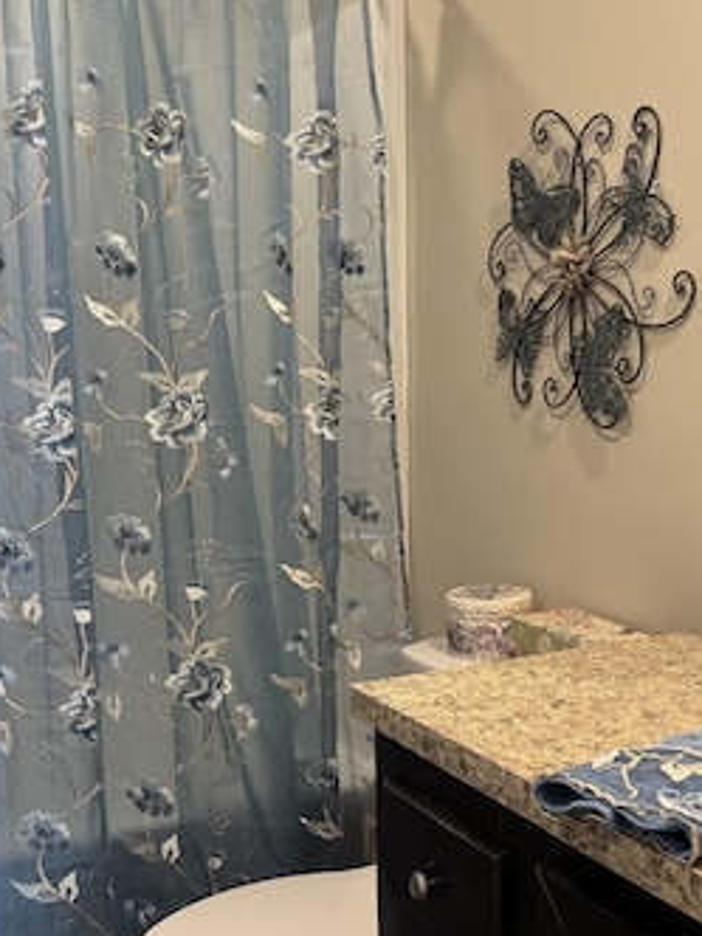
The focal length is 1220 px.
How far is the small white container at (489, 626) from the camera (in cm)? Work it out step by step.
Edge pixels: (445, 603), (533, 603)
True size ≈ 14.0 cm
Size in pixels = 533 - 445 = 88 px
Distance from the camera = focal length × true size / size in pixels = 1220 × 14.0 / 88 = 194.1 cm
